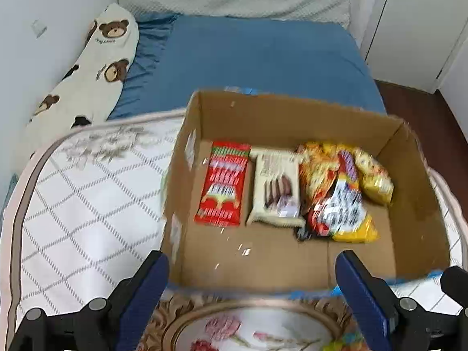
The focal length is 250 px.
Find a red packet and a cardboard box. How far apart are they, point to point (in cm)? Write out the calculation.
Red packet: pixel (219, 208), depth ≈ 30.9 cm
Cardboard box: pixel (259, 257), depth ≈ 29.4 cm
Offset across the image ≈ 7.7 cm
Depth offset = 30.9 - 29.4 = 1.5 cm
Distance = √(offset across the image² + depth offset²) = √(7.7² + 1.5²) = 7.8 cm
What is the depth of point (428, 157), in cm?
129.8
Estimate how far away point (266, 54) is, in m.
0.997
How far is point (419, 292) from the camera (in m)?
0.286
